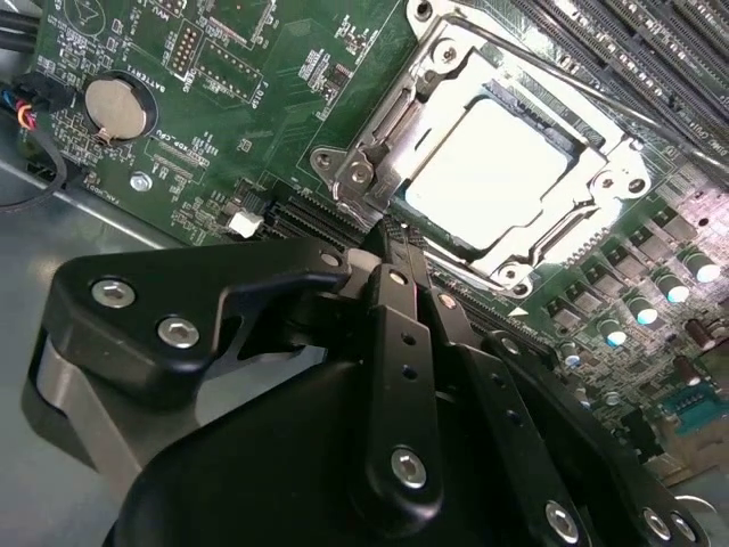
Which has the lower depth value, the point at [592, 220] or the thin lever rod at [535, 63]? Answer: The thin lever rod at [535, 63].
the depth at the cpu cover at [604, 154]? Roughly is fine. Answer: Approximately 6 inches.
How far away from the viewer does the coin battery at [120, 105] sit? Roughly is fine. Answer: Approximately 6 inches.
Given the point at [539, 528] and the point at [549, 155], return the one farther from the camera. Answer: The point at [549, 155].
which one closer to camera, the point at [255, 250] or the point at [453, 478]? Answer: The point at [453, 478].
